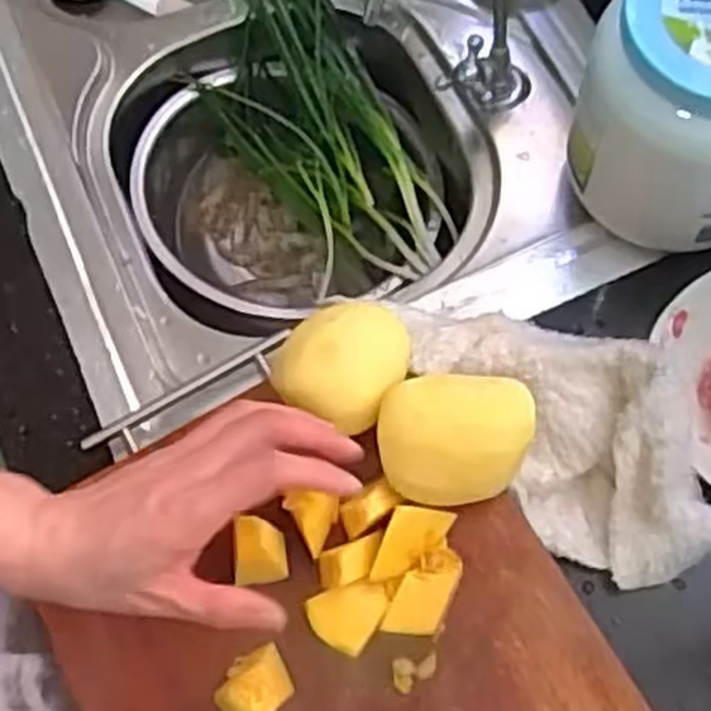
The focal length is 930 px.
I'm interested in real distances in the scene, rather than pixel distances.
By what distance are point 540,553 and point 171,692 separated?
221 millimetres

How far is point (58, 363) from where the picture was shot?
0.631 metres

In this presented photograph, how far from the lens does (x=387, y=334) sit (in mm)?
533

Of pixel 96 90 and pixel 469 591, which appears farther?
pixel 96 90

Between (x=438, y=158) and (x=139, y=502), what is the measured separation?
0.428 metres

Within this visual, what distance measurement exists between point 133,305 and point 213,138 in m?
0.243

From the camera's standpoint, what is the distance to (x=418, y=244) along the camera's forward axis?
74.1 cm

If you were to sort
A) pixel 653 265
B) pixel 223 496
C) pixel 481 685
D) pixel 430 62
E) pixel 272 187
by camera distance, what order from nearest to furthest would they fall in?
pixel 223 496
pixel 481 685
pixel 653 265
pixel 430 62
pixel 272 187

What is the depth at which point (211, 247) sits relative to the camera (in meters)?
0.799

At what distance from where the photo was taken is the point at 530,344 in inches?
22.87

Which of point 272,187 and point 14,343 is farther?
point 272,187

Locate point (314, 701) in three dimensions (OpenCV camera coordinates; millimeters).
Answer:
(-23, 191, 520)

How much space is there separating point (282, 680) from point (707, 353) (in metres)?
0.330

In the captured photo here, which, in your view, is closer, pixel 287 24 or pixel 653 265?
pixel 653 265

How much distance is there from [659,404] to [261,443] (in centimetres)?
23.2

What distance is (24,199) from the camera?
2.219 ft

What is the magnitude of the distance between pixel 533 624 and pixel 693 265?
25.7cm

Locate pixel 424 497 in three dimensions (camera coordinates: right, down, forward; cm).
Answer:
(3.8, 7.9, 51.8)

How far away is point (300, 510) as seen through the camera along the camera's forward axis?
0.513 metres

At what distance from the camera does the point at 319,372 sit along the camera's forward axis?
0.528 metres

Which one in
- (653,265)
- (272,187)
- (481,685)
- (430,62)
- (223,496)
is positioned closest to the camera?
(223,496)

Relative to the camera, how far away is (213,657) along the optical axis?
1.737ft

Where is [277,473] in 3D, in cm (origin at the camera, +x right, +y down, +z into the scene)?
(-3.7, 5.7, 45.0)
